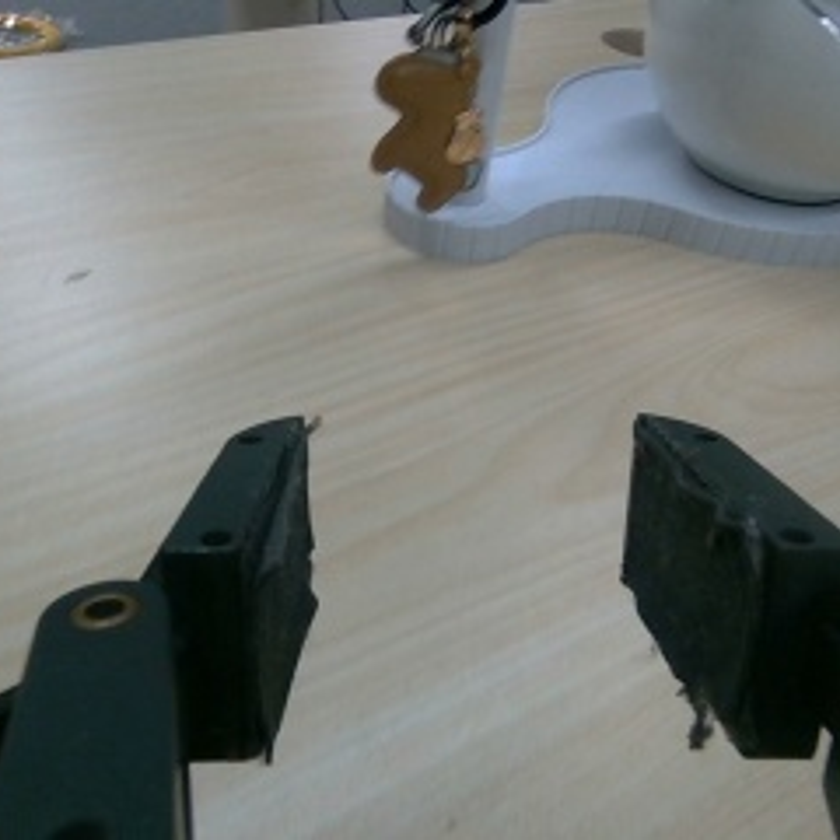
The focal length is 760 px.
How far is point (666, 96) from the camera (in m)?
0.31
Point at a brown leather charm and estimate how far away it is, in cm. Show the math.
Location: (428, 85)
Edge pixels: (427, 54), (427, 208)
Apparent span = 208 - 54 = 154 px
Physical span ≈ 5.1 cm
Depth = focal length · physical span / apparent span = 760 · 5.1 / 154 = 25.2 cm
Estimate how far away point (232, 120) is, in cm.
35.3
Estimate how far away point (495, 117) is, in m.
0.27
